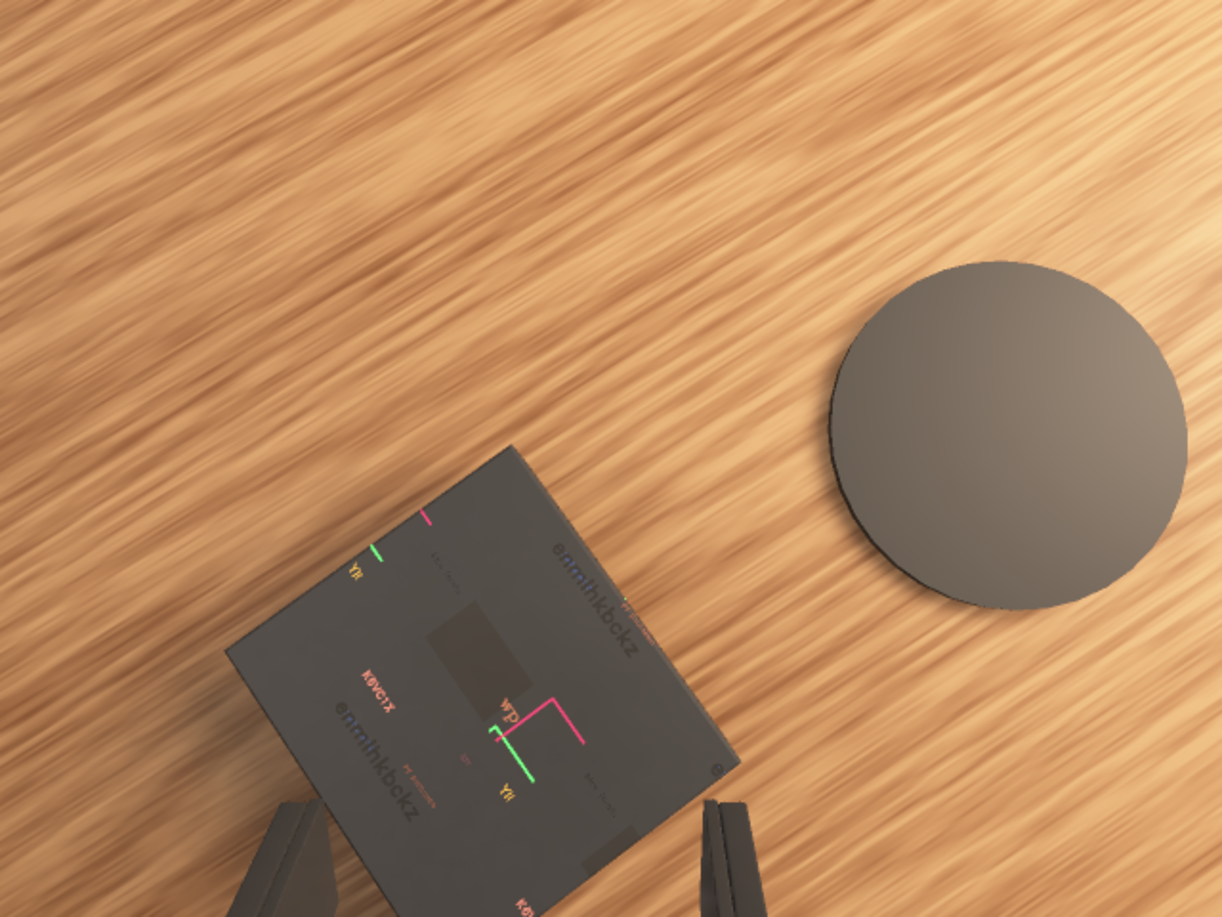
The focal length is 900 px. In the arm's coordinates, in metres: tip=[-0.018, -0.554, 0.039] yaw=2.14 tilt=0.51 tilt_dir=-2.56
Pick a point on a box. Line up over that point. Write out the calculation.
Box: pixel (482, 703)
Going straight down, the gripper lands at: (554, 757)
Error right in the image ≈ -0.015 m
Error up in the image ≈ 0.011 m
Image right, in the arm's axes = (cos(yaw), sin(yaw)) = (cos(2.14), sin(2.14)) = (-0.539, 0.842)
Image up, in the arm's axes = (-sin(yaw), cos(yaw)) = (-0.842, -0.539)
Move = error right · image right + error up · image up = -0.015 · (-0.539, 0.842) + 0.011 · (-0.842, -0.539) = (-0.001, -0.019) m
New position = tip + move = (-0.018, -0.554) + (-0.001, -0.019) = (-0.019, -0.573) m
Distance to move = √((-0.001)² + (-0.019)²) = 0.019 m
Lined up already (within 0.02 m)? 0.019 < 0.02, so yes
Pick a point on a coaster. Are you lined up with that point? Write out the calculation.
Coaster: pixel (1009, 436)
Going straight down, the gripper lands at: (554, 757)
Error right in the image ≈ 0.119 m
Error up in the image ≈ 0.076 m
Image right, in the arm's axes = (cos(yaw), sin(yaw)) = (cos(2.14), sin(2.14)) = (-0.539, 0.842)
Image up, in the arm's axes = (-sin(yaw), cos(yaw)) = (-0.842, -0.539)
Move = error right · image right + error up · image up = 0.119 · (-0.539, 0.842) + 0.076 · (-0.842, -0.539) = (-0.128, 0.059) m
New position = tip + move = (-0.018, -0.554) + (-0.128, 0.059) = (-0.146, -0.495) m
Distance to move = √((-0.128)² + 0.059²) = 0.141 m
Lined up (within 0.02 m)? 0.141 ≥ 0.02, so no
